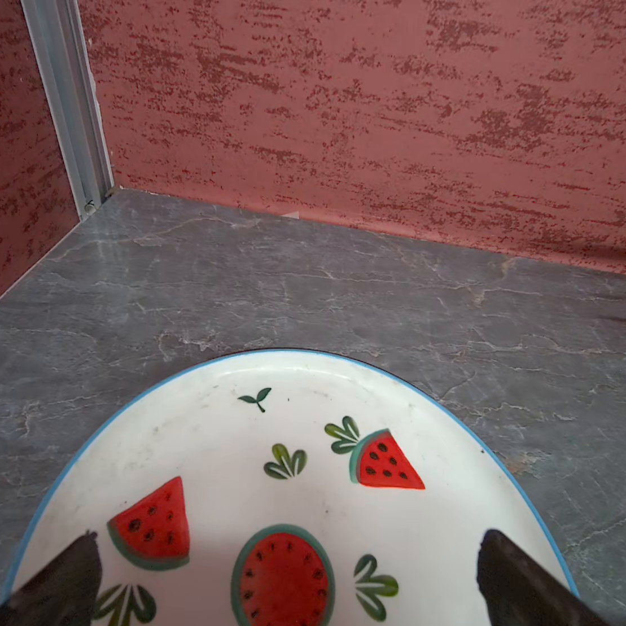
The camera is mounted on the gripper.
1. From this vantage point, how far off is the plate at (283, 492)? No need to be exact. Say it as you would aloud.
seventeen centimetres
